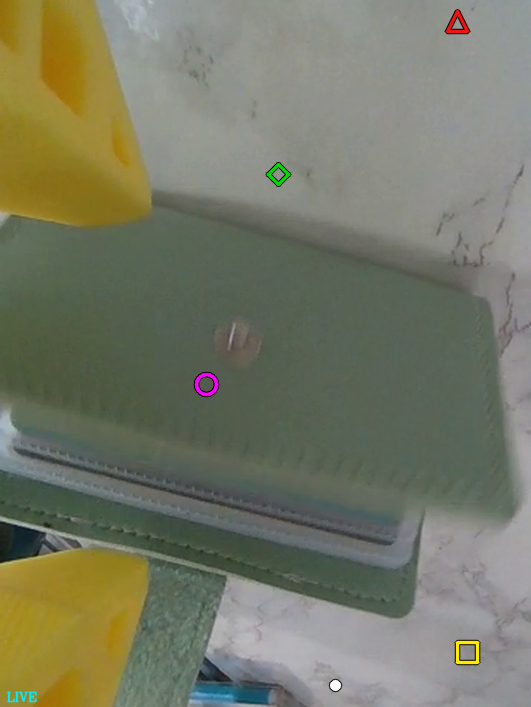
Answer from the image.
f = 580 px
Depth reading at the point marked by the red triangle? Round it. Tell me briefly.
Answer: 4 inches from the camera.
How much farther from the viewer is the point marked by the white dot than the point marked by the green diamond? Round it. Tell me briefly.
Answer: It's 13 inches farther away.
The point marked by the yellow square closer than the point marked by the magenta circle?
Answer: no
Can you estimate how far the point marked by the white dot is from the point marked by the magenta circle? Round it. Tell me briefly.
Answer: My estimate is 17 inches.
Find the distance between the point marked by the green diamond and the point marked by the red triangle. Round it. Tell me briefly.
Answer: Best guess: 2 inches.
